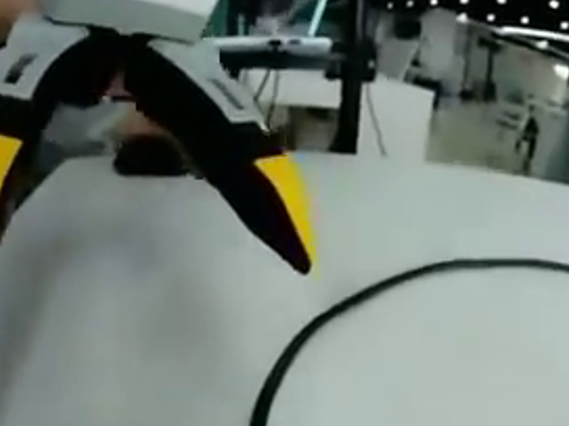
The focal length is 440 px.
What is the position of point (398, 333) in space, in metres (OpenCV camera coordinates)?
(0.063, 0.063, 0.230)

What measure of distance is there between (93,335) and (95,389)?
0.041 m

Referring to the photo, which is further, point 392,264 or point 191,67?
point 392,264

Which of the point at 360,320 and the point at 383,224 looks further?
the point at 383,224

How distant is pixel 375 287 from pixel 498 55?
5701 millimetres

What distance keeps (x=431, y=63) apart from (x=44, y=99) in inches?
224.15

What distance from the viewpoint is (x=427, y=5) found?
5022 millimetres

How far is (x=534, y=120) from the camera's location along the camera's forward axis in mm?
3869

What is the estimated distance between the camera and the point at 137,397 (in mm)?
170

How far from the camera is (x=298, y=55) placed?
576 millimetres

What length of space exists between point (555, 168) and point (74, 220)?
12.135ft

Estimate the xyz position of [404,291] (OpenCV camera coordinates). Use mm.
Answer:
(77, 47, 272)

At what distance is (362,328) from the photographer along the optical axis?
231 millimetres

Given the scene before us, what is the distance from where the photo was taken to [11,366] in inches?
7.00

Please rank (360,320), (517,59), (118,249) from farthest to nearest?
1. (517,59)
2. (118,249)
3. (360,320)

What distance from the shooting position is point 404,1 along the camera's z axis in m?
5.035

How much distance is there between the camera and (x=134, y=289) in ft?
0.821
